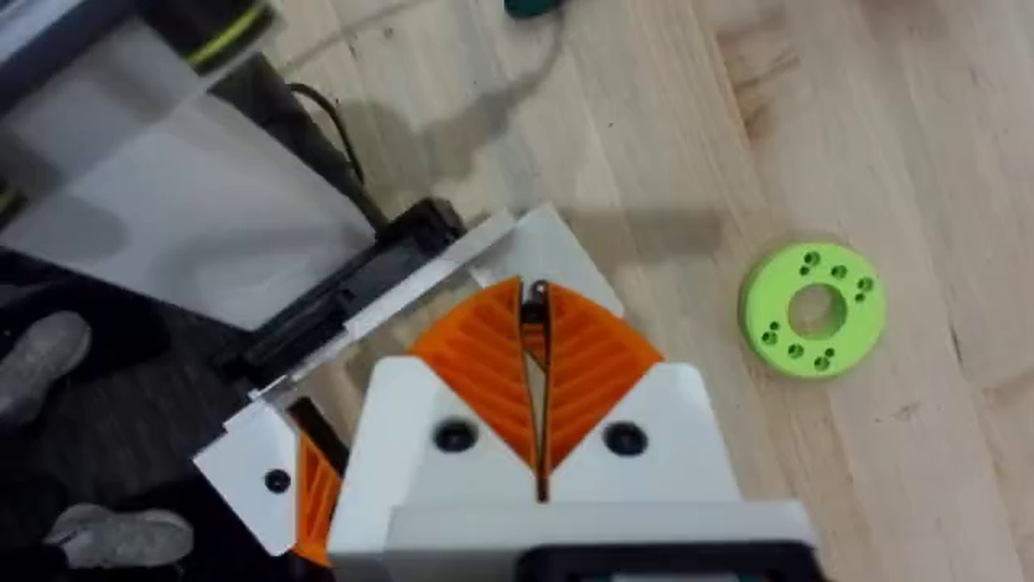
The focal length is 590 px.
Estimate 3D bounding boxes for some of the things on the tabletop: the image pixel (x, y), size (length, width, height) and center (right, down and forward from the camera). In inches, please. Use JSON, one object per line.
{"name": "lime green ring", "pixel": [858, 319], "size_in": [3.6, 3.4, 0.8], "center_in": [7.5, 0.5, 15.3]}

